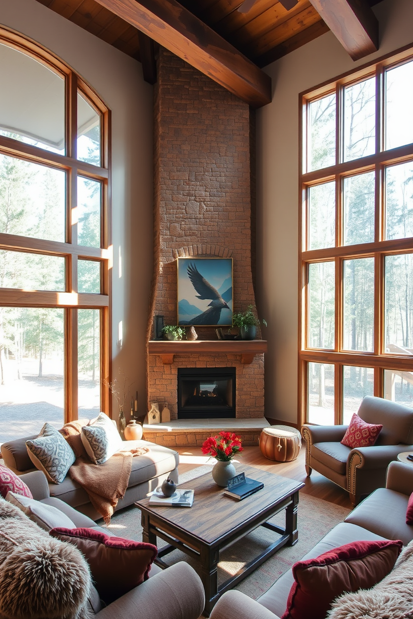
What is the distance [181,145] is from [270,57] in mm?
2070

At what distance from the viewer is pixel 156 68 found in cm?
640

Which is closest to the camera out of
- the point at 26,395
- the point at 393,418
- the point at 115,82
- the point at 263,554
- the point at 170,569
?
the point at 170,569

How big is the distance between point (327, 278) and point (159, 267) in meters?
2.55

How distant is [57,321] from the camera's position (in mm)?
5433

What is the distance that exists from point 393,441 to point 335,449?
568 millimetres

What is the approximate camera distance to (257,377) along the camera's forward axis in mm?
6142

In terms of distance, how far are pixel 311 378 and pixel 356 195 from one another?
2758 millimetres

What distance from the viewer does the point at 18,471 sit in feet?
10.9

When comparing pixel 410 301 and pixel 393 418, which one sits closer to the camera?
pixel 393 418

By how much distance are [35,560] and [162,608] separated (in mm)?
634

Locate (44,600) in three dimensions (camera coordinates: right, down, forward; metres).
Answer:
(-0.54, 0.96, 1.30)

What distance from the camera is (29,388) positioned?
5117 mm

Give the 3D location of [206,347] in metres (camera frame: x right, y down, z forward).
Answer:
(0.01, 0.56, 5.85)

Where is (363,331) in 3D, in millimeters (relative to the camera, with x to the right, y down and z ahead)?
(2182, 312, 5557)

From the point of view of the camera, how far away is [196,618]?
175 centimetres

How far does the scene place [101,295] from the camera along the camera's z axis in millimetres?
5872

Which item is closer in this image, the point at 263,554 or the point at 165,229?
the point at 263,554

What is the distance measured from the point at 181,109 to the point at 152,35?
1.52 meters

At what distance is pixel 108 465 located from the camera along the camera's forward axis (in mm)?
3591

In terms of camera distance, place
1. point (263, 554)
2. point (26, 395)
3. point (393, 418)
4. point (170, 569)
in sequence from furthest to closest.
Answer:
point (26, 395) > point (393, 418) > point (263, 554) > point (170, 569)

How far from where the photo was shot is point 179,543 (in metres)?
2.70
